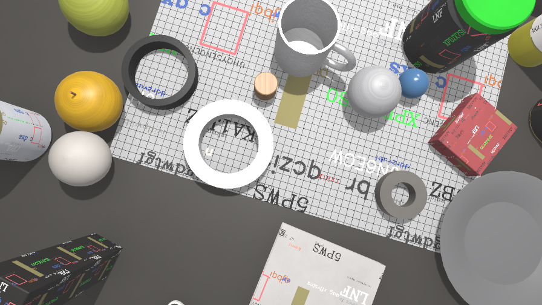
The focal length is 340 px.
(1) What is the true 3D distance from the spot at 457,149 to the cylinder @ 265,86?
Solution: 260 mm.
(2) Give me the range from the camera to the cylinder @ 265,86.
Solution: 429 mm.
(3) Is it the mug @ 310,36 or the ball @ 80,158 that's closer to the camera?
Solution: The ball.
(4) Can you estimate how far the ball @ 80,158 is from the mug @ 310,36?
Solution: 328 mm.
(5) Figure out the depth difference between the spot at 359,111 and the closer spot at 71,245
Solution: 61 mm.
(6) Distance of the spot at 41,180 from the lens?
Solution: 435 mm.
